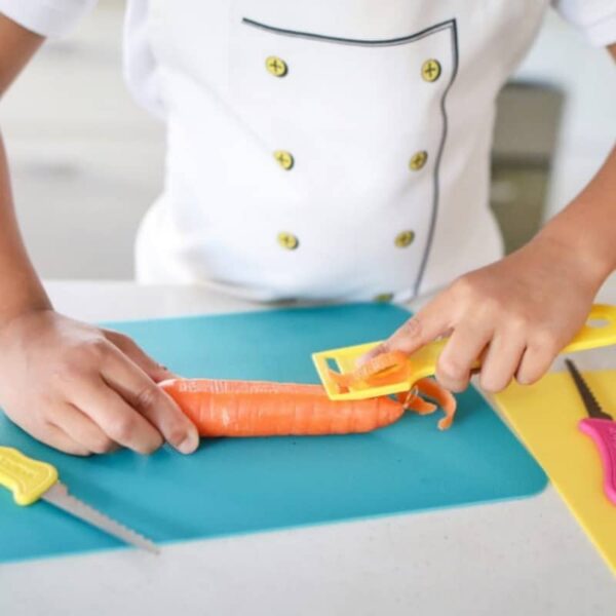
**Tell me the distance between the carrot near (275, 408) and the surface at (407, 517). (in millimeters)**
about 107 millimeters

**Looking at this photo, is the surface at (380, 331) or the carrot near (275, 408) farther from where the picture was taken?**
the surface at (380, 331)

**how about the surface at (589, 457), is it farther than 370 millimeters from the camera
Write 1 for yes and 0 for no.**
1

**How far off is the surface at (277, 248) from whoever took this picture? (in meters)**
about 0.900 meters

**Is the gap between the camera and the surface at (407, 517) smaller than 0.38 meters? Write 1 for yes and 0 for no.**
0

